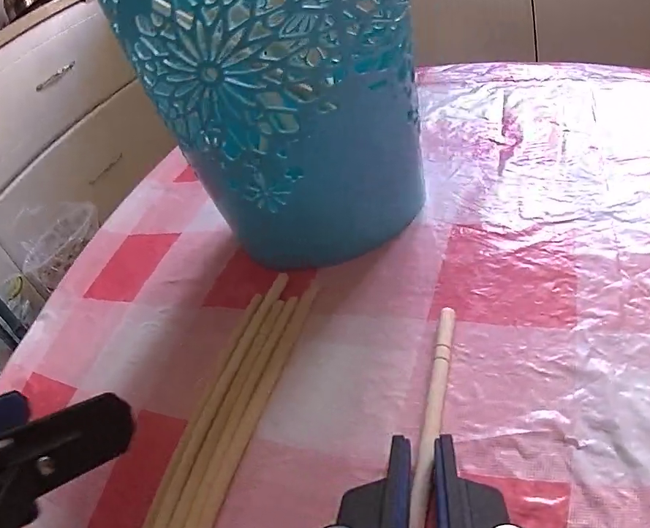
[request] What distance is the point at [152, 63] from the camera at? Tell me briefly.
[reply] 146 mm or so.
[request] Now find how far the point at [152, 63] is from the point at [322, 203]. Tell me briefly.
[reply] Looks like 89 mm.
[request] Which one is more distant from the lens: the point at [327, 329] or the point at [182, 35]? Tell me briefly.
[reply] Looks like the point at [327, 329].
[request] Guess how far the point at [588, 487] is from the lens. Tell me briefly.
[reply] Somewhere near 96 mm.
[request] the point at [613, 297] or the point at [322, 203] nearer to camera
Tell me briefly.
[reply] The point at [613, 297] sits closer.
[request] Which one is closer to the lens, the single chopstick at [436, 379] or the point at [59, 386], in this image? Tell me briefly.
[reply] The single chopstick at [436, 379] is the nearer one.
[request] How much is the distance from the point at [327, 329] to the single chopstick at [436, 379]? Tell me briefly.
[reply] approx 51 mm
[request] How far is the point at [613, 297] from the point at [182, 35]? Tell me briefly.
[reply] Looks like 177 mm.
